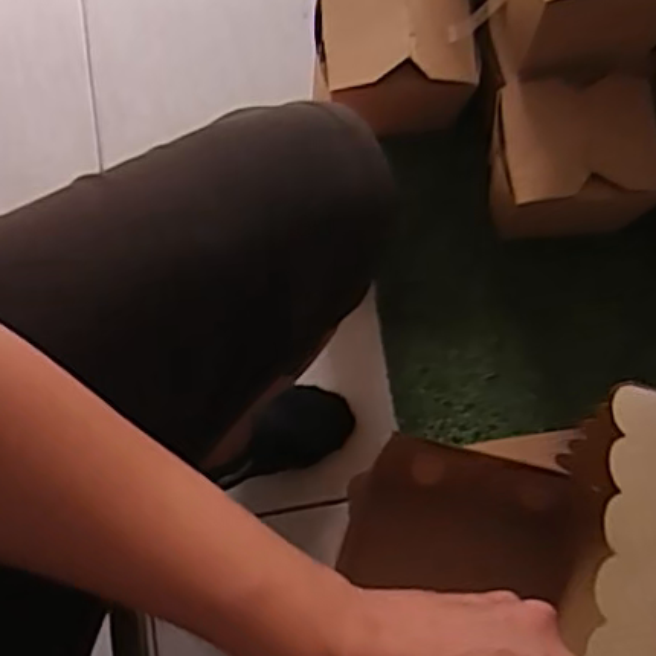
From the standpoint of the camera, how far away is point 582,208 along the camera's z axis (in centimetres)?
57.1

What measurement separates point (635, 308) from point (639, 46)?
174mm

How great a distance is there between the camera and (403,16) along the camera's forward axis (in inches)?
22.59

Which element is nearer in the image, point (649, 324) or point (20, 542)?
point (20, 542)

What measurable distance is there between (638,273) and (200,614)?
0.403 meters

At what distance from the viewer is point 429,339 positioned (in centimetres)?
59.2

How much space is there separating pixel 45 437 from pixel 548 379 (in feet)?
1.215

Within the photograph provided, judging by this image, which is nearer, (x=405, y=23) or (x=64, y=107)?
(x=405, y=23)

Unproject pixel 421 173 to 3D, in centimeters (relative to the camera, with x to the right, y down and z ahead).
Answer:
(6.2, -10.3, 59.4)

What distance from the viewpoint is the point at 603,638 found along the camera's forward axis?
13.35 inches

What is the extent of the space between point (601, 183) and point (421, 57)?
13.9 centimetres

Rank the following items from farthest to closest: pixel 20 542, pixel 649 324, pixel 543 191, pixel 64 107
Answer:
pixel 64 107
pixel 649 324
pixel 543 191
pixel 20 542

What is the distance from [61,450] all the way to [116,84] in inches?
38.23

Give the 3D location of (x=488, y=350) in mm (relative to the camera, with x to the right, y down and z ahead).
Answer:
(109, 16, 601)

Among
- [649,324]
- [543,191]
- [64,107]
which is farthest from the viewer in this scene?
[64,107]

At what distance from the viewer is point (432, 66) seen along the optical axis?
573 millimetres

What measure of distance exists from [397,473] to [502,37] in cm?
27.5

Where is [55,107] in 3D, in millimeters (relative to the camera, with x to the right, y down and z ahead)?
(-378, -304, 1213)

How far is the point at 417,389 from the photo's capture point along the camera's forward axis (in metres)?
0.585

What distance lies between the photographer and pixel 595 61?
55.1cm

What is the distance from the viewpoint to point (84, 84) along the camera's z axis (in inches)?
47.71

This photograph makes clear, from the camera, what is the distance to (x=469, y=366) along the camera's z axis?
1.954 feet

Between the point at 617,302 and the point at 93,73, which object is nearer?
the point at 617,302
